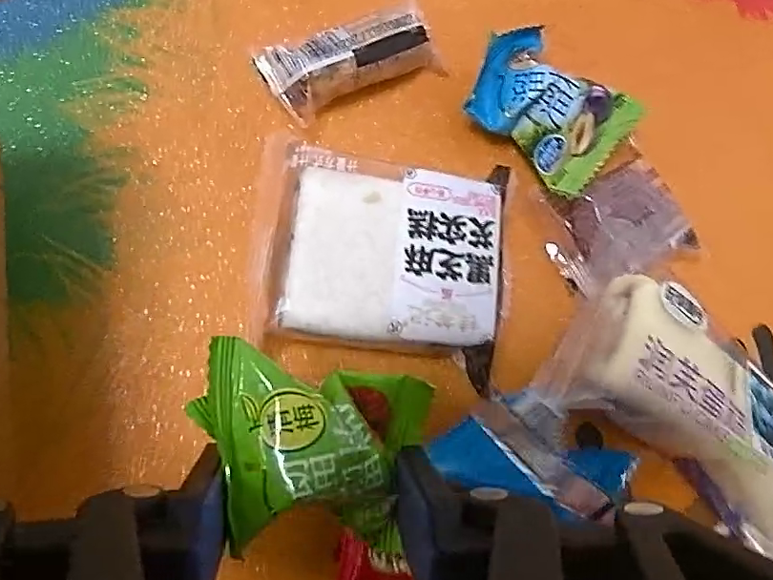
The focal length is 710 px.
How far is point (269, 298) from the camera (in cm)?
21.8
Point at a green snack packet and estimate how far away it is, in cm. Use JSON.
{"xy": [300, 438], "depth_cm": 14.0}
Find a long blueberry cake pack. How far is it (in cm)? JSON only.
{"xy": [697, 383], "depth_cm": 19.3}
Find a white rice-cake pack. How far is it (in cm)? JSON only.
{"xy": [392, 253], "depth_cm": 19.9}
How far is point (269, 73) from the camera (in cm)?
21.9
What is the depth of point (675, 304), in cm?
19.8
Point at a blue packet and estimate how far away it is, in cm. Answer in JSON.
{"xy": [526, 451], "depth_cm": 19.6}
